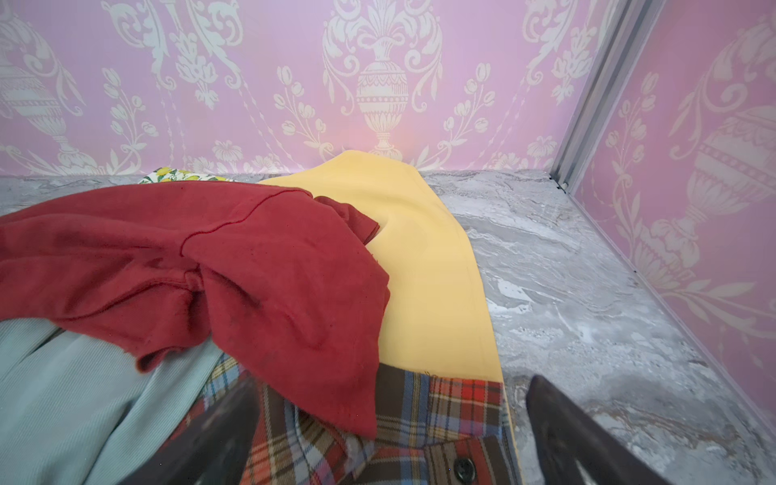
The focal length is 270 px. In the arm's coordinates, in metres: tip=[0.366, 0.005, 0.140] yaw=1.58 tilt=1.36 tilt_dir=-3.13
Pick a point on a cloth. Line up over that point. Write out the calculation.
Cloth: pixel (152, 265)
Going straight down, the gripper lands at: (390, 482)
Offset right in the picture ≈ -0.156 m
Offset up in the picture ≈ 0.088 m
Picture right, in the arm's axes = (cos(yaw), sin(yaw)) = (cos(1.58), sin(1.58)) = (-0.009, 1.000)
Picture up, in the arm's axes = (-sin(yaw), cos(yaw)) = (-1.000, -0.009)
Move = offset right × picture right + offset up × picture up = -0.156 × (-0.009, 1.000) + 0.088 × (-1.000, -0.009) = (-0.087, -0.157) m
Target = tip + move = (0.366, 0.005) + (-0.087, -0.157) = (0.279, -0.152) m
Distance to move = √((-0.087)² + (-0.157)²) = 0.179 m
Already lined up (within 0.02 m)? 0.179 ≥ 0.02, so no
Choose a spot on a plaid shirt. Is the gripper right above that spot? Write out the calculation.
Plaid shirt: pixel (440, 418)
Going straight down, the gripper lands at: (390, 482)
Offset right in the picture ≈ 0.035 m
Offset up in the picture ≈ 0.032 m
Picture right, in the arm's axes = (cos(yaw), sin(yaw)) = (cos(1.58), sin(1.58)) = (-0.009, 1.000)
Picture up, in the arm's axes = (-sin(yaw), cos(yaw)) = (-1.000, -0.009)
Move = offset right × picture right + offset up × picture up = 0.035 × (-0.009, 1.000) + 0.032 × (-1.000, -0.009) = (-0.032, 0.035) m
Target = tip + move = (0.366, 0.005) + (-0.032, 0.035) = (0.334, 0.040) m
Distance to move = √((-0.032)² + 0.035²) = 0.047 m
Lined up (within 0.02 m)? 0.047 ≥ 0.02, so no
